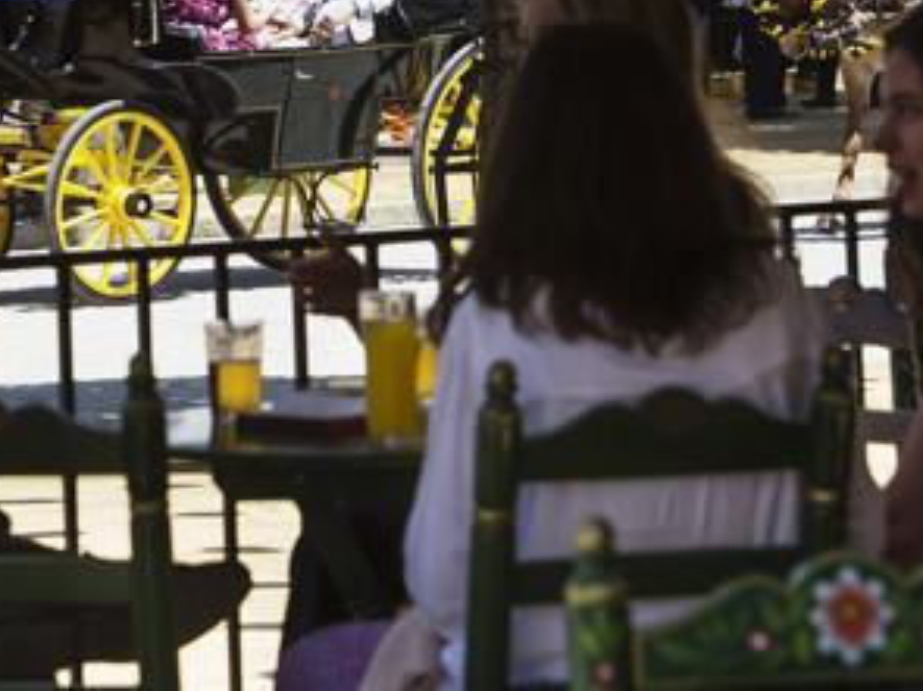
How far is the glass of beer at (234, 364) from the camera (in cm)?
643.8
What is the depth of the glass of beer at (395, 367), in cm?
624.2
